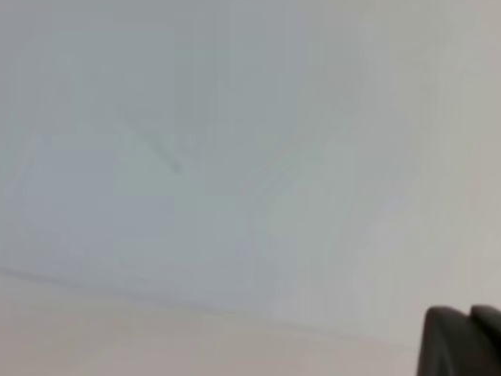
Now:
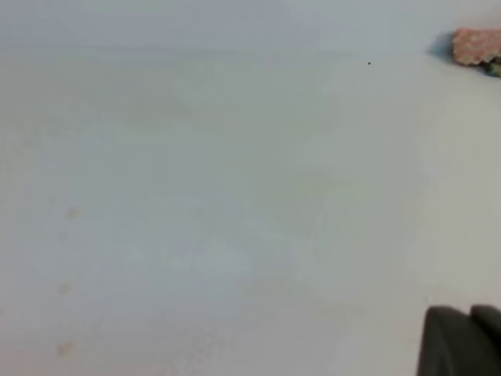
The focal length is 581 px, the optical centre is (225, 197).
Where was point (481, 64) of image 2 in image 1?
out of view
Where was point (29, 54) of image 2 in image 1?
out of view
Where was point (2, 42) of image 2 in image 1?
out of view
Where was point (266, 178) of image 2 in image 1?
out of view
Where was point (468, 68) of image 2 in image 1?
out of view
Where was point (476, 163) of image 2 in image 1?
out of view
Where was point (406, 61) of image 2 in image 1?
out of view
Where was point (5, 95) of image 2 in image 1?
out of view
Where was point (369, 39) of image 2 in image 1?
out of view
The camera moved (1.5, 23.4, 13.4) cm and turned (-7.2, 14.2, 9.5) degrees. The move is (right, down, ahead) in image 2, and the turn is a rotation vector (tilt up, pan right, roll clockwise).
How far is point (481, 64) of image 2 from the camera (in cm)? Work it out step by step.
Match in image 1: out of view, so can't triangulate
Depth by eye ≈ 25.9 cm
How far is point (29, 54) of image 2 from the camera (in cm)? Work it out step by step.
Match in image 1: out of view, so can't triangulate
Depth by eye ≈ 24.8 cm
